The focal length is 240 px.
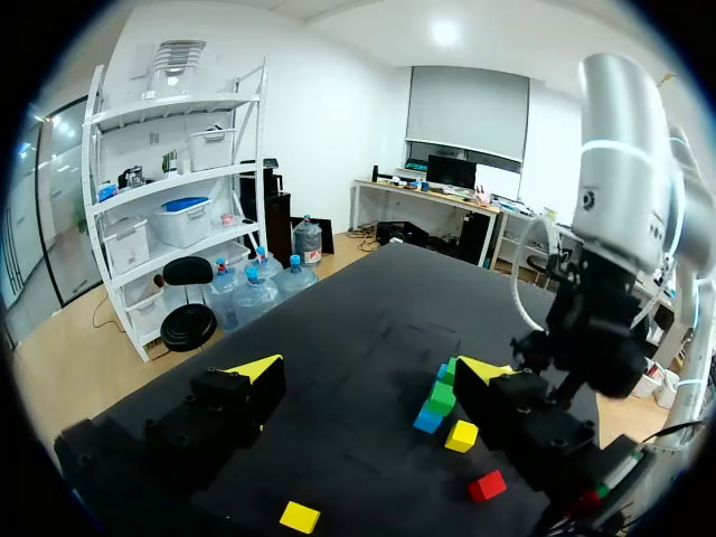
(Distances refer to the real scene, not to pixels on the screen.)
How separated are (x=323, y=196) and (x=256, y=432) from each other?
256.1cm

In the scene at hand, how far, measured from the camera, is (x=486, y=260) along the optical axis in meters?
2.394

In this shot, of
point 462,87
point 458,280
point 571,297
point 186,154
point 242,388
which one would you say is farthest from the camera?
point 462,87

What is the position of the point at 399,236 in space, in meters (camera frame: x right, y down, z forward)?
(0.362, -0.425, 2.688)

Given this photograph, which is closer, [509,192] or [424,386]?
[424,386]

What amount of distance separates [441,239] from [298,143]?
210.6cm

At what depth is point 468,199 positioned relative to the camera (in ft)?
7.394

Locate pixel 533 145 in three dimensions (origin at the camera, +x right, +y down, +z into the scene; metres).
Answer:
(1.930, -1.496, 1.960)

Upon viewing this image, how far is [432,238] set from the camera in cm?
304.3

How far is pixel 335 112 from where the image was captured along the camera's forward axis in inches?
79.89

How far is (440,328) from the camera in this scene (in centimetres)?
44.1

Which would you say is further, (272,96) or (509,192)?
(509,192)

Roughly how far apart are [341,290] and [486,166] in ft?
8.783

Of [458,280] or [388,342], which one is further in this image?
[458,280]

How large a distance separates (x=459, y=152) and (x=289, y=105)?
2109 mm

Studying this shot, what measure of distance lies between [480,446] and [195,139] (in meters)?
1.591

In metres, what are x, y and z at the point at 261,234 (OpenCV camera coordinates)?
(-0.745, -0.271, 1.502)

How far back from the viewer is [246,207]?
5.360ft

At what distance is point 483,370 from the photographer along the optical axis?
83 mm

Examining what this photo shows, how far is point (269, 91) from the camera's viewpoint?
143.7cm

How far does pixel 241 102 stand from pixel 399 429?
1713 millimetres

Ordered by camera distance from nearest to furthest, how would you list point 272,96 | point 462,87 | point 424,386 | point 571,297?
point 571,297
point 424,386
point 272,96
point 462,87

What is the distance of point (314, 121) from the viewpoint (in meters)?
1.915
